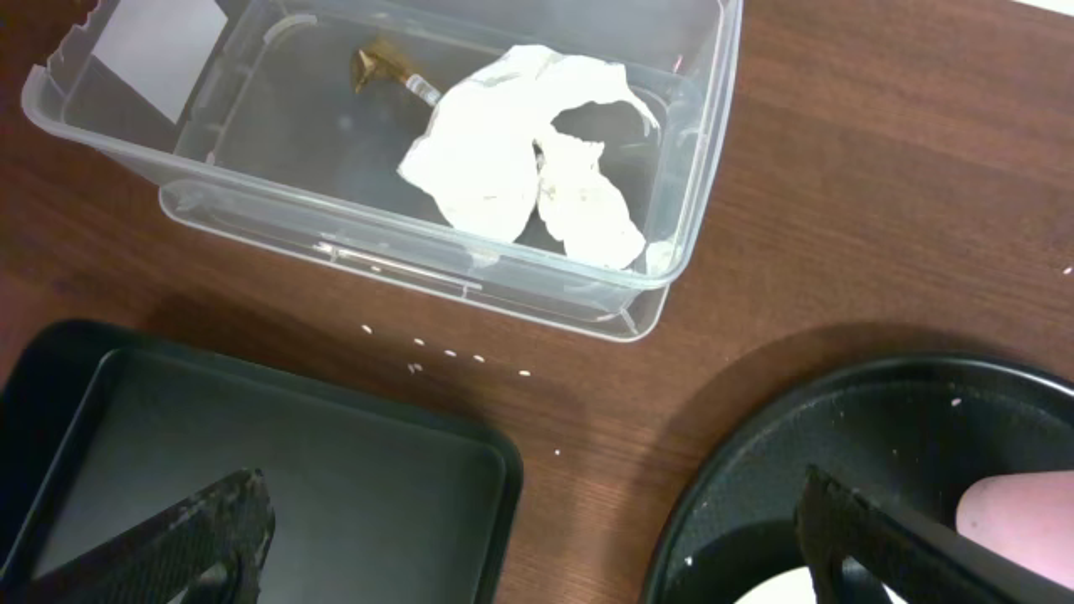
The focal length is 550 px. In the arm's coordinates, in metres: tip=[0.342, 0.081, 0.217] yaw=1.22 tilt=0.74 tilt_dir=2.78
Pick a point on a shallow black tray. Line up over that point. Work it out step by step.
Shallow black tray: pixel (140, 416)
Going straight down, the gripper lands at: (529, 472)
Offset right in the image ~ -0.230 m
Offset up in the image ~ 0.028 m
Image right, in the arm's axes = (cos(yaw), sin(yaw)) = (cos(1.22), sin(1.22)) = (0.344, 0.939)
Image up, in the arm's axes = (-sin(yaw), cos(yaw)) = (-0.939, 0.344)
Move = offset right * image right + offset up * image up = -0.230 * (0.344, 0.939) + 0.028 * (-0.939, 0.344) = (-0.105, -0.206) m
Target = tip + move = (0.342, 0.081) + (-0.105, -0.206) = (0.237, -0.125) m
Distance to move = sqrt((-0.105)**2 + (-0.206)**2) = 0.231 m
Lined up to begin with (within 0.02 m)? 0.231 >= 0.02, so no
